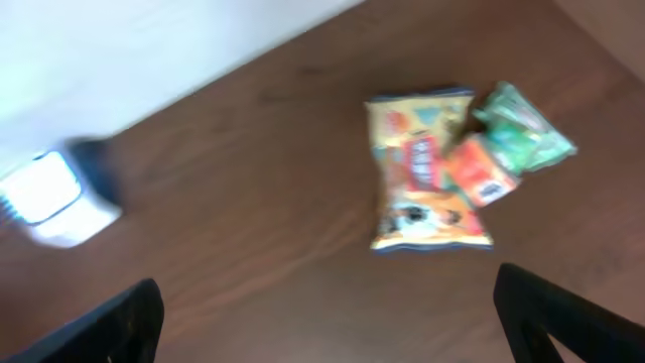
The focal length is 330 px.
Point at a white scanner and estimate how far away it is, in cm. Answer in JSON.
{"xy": [55, 202], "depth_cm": 46.0}
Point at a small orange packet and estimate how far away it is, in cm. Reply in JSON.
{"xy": [479, 173], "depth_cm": 37.1}
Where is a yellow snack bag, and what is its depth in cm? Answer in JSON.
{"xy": [428, 172], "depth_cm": 41.6}
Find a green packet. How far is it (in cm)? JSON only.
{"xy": [524, 131], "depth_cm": 39.4}
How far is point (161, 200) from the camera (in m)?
0.515
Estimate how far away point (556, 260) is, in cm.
39.5
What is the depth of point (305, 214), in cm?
46.8
